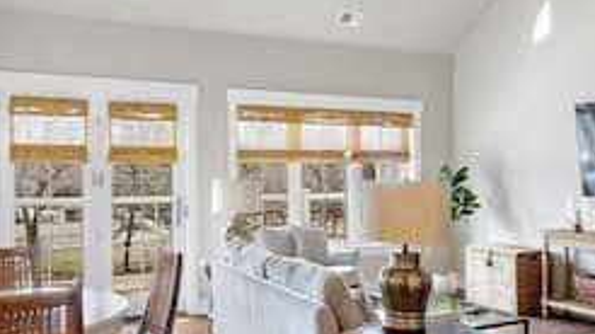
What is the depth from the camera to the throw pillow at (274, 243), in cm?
534.8
